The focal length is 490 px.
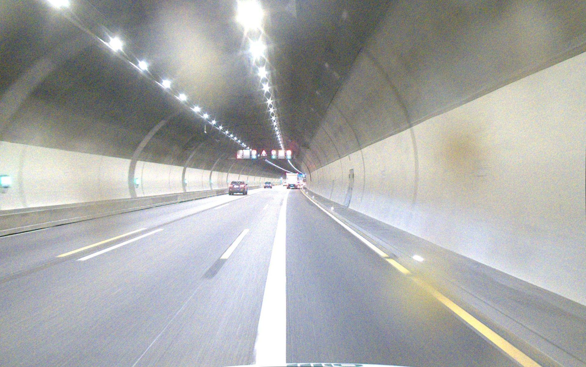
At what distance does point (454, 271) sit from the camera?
809 centimetres

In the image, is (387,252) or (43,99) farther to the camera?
(43,99)

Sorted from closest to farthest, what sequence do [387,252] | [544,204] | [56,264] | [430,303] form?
1. [430,303]
2. [544,204]
3. [56,264]
4. [387,252]

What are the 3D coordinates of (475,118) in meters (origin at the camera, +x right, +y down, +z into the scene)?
(3.59, -1.19, 9.98)

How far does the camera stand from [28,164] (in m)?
24.5

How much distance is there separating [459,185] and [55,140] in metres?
22.8

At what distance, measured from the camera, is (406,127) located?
15301mm

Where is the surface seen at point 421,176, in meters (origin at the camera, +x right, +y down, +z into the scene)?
(3.57, -0.12, 14.24)

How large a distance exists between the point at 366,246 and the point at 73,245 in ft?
23.6

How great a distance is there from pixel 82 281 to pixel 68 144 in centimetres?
2304

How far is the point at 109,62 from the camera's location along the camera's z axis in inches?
964

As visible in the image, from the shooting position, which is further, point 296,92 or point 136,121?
point 136,121

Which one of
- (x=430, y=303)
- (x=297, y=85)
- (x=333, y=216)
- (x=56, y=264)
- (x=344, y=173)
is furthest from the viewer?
(x=344, y=173)

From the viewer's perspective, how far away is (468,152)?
1049 cm

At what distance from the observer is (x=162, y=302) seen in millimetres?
6372

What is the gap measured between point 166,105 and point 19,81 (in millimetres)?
17239

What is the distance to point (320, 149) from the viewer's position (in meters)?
46.2

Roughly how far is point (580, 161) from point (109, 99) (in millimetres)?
27212

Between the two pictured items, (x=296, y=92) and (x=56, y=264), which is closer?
(x=56, y=264)

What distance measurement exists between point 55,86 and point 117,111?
836 cm

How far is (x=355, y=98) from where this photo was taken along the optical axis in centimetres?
1998

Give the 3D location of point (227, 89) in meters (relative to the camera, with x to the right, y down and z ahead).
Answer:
(-5.34, -6.60, 37.57)

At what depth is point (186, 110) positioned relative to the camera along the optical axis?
4176 cm
